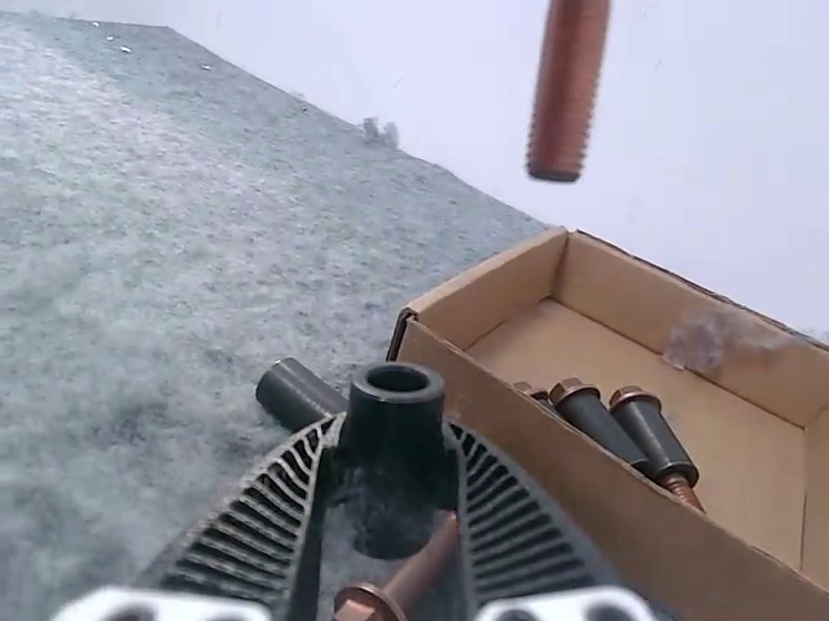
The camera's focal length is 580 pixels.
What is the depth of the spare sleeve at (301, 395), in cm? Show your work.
Actual size ≈ 1.8 cm
Edge pixels: (279, 422), (316, 377)
Apparent size = √((316 − 279)² + (422 − 377)²) = 58 px
Depth = focal length × actual size ÷ apparent size = 580 × 1.8 ÷ 58 = 18.0 cm
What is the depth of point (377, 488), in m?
0.110
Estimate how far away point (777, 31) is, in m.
0.333
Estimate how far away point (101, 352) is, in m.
0.192
